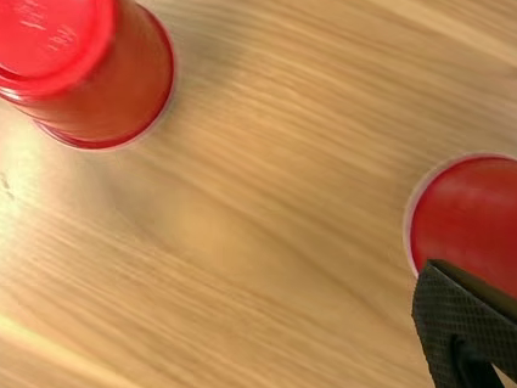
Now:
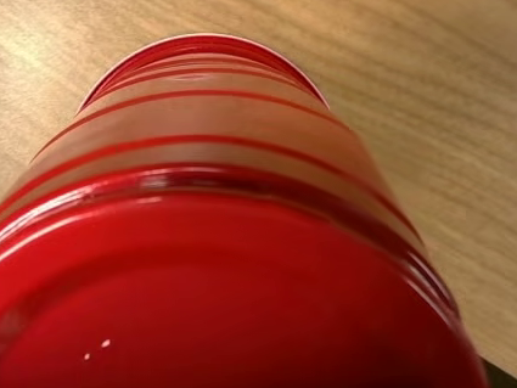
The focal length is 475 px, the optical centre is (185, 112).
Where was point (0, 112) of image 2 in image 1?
out of view
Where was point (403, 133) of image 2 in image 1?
[204, 35]
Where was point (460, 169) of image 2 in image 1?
[238, 50]
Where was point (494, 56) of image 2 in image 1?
out of view
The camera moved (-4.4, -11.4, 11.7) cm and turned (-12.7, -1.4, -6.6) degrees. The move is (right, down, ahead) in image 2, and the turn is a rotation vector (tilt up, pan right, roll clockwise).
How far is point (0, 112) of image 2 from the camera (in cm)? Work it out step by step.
Same point in image 1: out of view, so can't triangulate
Depth: about 16.0 cm
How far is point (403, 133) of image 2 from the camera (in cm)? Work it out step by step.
Same point in image 1: (204, 35)
Lens distortion: small
Without the rotation = (204, 35) rotated by (12.7, 1.4, 6.6) degrees = (233, -75)
Shift in y = -75 - 133 = -208 px
Pixels from centre = -75 - 112 = -187 px
Depth = (focal length * move down - pixels from centre * move ahead) / shift = (475 * (-11.4) - (-187) * 11.7) / (-208) = (-5415 - (-2187.9)) / (-208) = -3227.1 / (-208) = 15.5 cm
